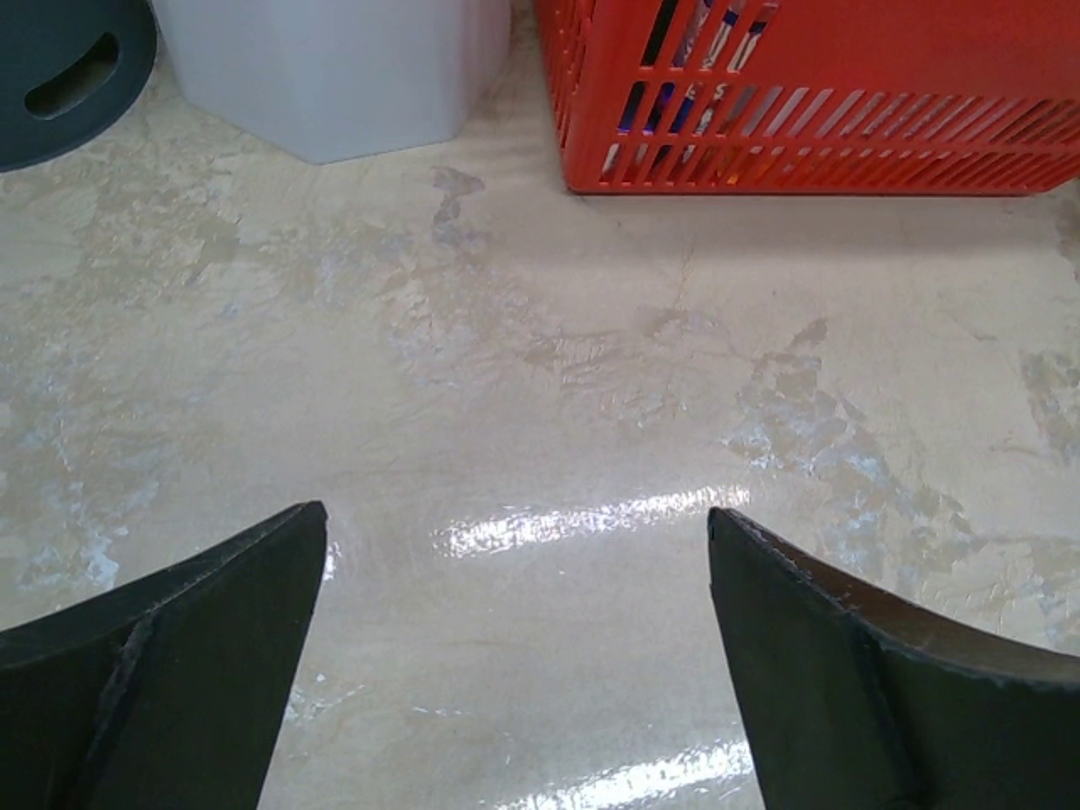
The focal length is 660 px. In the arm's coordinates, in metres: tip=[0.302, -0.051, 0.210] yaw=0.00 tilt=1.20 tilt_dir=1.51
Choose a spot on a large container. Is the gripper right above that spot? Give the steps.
Large container: at (334, 80)
Going straight down, the gripper lands at: (467, 594)
Gap right in the image ~ -0.086 m
Gap up in the image ~ 0.254 m
Image right, in the arm's axes = (cos(yaw), sin(yaw)) = (cos(0.00), sin(0.00)) = (1.000, 0.000)
Image up, in the arm's axes = (-sin(yaw), cos(yaw)) = (0.000, 1.000)
Move = gap right * image right + gap up * image up = -0.086 * (1.000, 0.000) + 0.254 * (0.000, 1.000) = (-0.086, 0.254) m
Target = tip + move = (0.302, -0.051) + (-0.086, 0.254) = (0.216, 0.203) m
Distance to move = sqrt((-0.086)**2 + 0.254**2) = 0.268 m
Lined up (within 0.02 m)? 0.268 >= 0.02, so no
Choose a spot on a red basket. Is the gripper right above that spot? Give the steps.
Red basket: at (684, 97)
Going straight down, the gripper lands at: (467, 594)
Gap right in the image ~ 0.091 m
Gap up in the image ~ 0.234 m
Image right, in the arm's axes = (cos(yaw), sin(yaw)) = (cos(0.00), sin(0.00)) = (1.000, 0.000)
Image up, in the arm's axes = (-sin(yaw), cos(yaw)) = (0.000, 1.000)
Move = gap right * image right + gap up * image up = 0.091 * (1.000, 0.000) + 0.234 * (0.000, 1.000) = (0.091, 0.234) m
Target = tip + move = (0.302, -0.051) + (0.091, 0.234) = (0.393, 0.183) m
Distance to move = sqrt(0.091**2 + 0.234**2) = 0.251 m
Lined up (within 0.02 m)? 0.251 >= 0.02, so no
